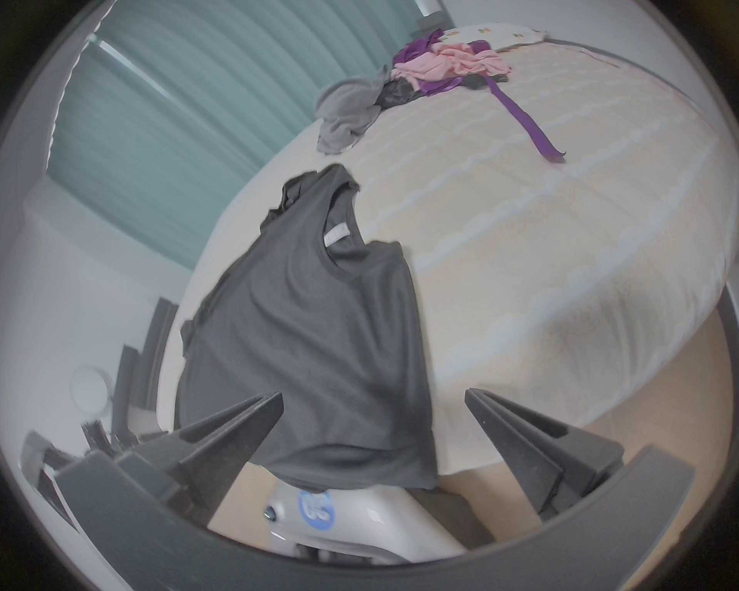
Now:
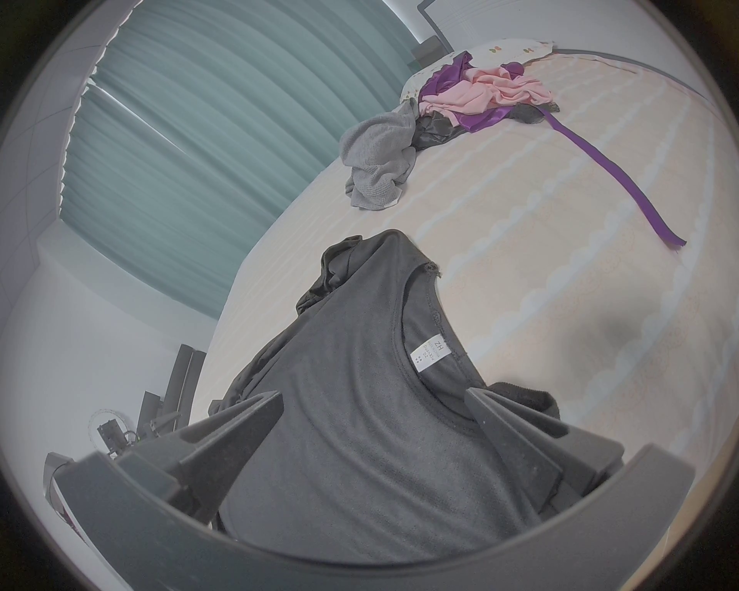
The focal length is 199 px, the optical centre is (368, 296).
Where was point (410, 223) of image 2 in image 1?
[352, 161]
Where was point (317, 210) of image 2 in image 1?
[293, 158]
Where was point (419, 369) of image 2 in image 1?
[327, 245]
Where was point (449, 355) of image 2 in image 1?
[348, 235]
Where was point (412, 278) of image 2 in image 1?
[339, 190]
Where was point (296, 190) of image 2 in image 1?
[281, 142]
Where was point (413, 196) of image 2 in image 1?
[363, 142]
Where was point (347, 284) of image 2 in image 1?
[297, 203]
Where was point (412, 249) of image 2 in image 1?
[345, 174]
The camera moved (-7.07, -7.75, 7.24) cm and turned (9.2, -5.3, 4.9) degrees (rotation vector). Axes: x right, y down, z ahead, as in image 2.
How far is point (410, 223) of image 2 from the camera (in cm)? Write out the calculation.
Match in image 1: (352, 161)
Lens distortion: too large to triangulate
Estimated depth ≈ 26.3 cm
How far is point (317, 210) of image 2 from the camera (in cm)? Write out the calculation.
Match in image 1: (293, 158)
Lens distortion: too large to triangulate
Estimated depth ≈ 60.2 cm
